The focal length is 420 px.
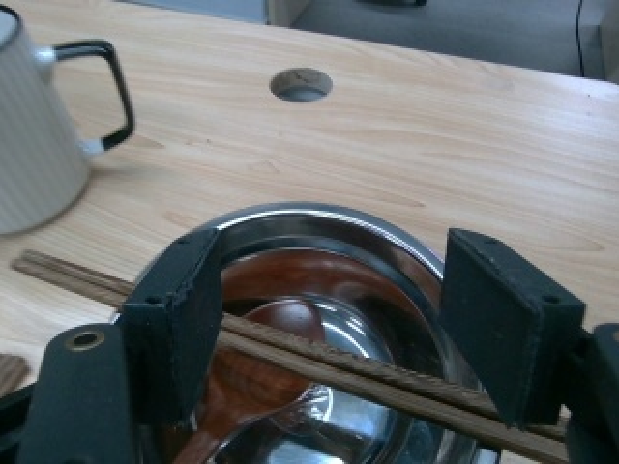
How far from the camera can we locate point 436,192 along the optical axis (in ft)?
0.849

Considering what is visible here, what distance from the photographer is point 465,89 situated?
32.9cm

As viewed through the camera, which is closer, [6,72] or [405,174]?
[6,72]

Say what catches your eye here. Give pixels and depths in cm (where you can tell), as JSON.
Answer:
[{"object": "steel bowl", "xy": [314, 213], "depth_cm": 18.2}, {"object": "dark wooden spoon", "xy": [265, 372]}]

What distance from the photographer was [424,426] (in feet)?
0.502

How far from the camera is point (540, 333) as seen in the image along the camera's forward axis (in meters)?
0.069

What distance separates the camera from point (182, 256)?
85mm

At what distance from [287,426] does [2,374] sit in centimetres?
12.9

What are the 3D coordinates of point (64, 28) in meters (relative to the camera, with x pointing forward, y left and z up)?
(0.392, 0.235, 0.196)

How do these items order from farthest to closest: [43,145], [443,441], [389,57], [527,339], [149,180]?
[389,57] → [149,180] → [43,145] → [443,441] → [527,339]

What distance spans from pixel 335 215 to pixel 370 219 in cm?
1.5

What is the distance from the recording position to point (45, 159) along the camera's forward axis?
0.716 feet

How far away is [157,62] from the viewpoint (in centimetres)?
35.3

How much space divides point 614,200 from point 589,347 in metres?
0.237

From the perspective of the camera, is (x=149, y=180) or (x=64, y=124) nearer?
(x=64, y=124)

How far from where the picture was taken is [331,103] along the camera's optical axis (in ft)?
1.039

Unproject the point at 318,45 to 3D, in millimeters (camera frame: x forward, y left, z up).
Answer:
(372, -7, 165)

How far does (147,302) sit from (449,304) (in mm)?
66
